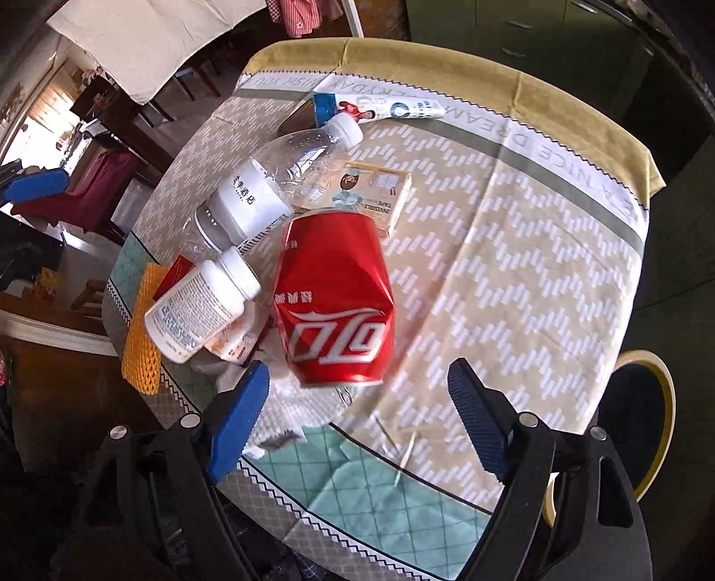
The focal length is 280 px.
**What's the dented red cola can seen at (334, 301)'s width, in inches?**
Approx. 2.8 inches

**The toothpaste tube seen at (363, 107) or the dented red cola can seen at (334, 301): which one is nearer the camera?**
The dented red cola can

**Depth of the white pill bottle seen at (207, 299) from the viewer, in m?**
Approx. 0.154 metres

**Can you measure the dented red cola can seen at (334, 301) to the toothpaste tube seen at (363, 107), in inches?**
Approx. 7.0 inches

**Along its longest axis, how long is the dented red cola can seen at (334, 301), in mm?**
Approx. 105 millimetres

